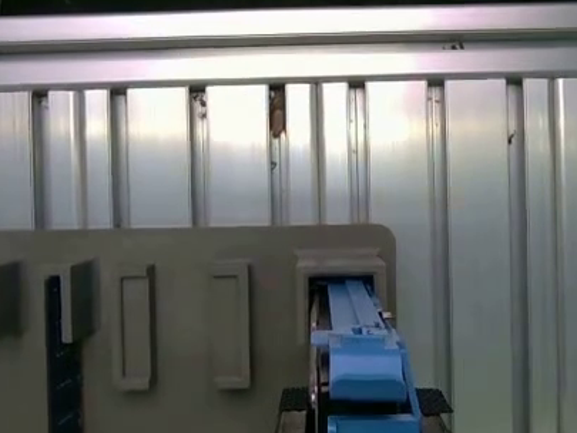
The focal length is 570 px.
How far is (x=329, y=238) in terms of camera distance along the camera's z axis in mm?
276

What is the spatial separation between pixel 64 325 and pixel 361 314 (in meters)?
0.148

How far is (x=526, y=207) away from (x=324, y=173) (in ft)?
0.340

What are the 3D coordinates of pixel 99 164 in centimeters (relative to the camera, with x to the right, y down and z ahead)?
(-9.5, -2.6, 28.9)

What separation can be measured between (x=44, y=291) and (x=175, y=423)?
90 millimetres

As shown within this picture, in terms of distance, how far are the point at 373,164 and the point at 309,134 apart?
0.035 meters

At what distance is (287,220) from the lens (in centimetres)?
28.6

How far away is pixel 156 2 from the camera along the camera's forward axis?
1119 millimetres

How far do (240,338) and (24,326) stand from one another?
0.107 m

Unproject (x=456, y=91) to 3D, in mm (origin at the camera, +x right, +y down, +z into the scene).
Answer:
(85, -63, 278)

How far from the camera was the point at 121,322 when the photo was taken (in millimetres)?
274

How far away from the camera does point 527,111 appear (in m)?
0.277

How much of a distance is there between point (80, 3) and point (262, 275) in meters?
1.045

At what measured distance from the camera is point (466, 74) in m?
0.277

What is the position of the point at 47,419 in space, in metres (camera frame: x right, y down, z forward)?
(-0.107, 0.090, 0.260)

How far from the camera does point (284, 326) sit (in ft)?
0.909

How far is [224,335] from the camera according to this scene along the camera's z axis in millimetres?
272

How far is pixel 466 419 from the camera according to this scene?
285 mm
